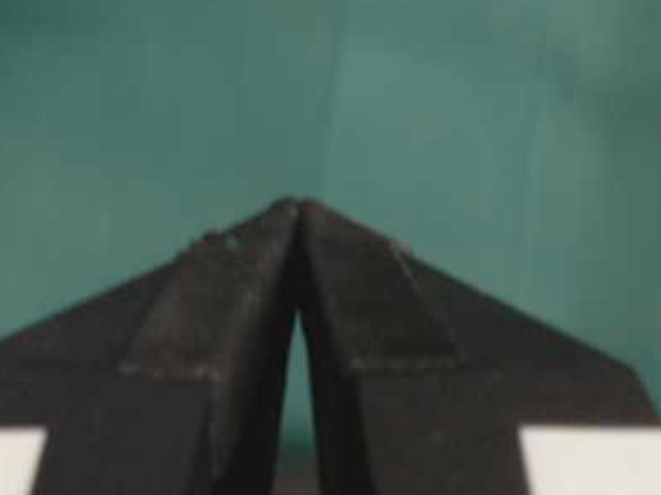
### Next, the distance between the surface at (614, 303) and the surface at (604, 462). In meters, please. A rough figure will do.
0.38 m

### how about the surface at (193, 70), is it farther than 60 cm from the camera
No

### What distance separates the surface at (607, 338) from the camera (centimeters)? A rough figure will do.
45 cm

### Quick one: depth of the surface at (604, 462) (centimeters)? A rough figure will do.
8 cm

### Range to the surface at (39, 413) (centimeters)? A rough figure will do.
9 cm

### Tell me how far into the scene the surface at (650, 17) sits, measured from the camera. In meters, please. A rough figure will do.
0.43 m

